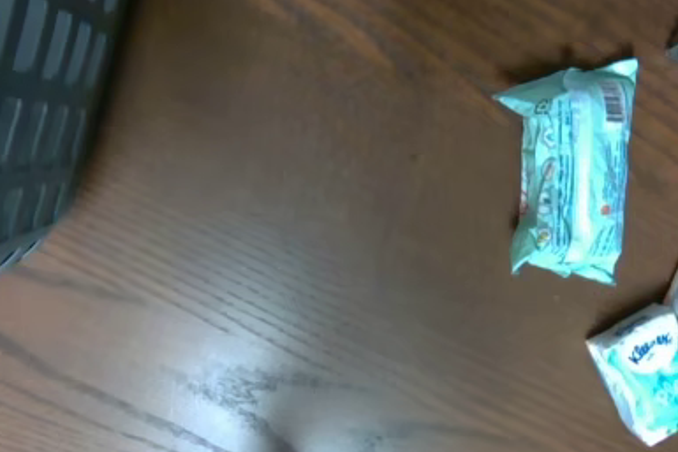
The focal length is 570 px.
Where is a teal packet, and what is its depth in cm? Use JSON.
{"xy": [574, 106], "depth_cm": 29.9}
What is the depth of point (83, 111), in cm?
27.2
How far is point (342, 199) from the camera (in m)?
0.34
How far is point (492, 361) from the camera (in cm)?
36.5
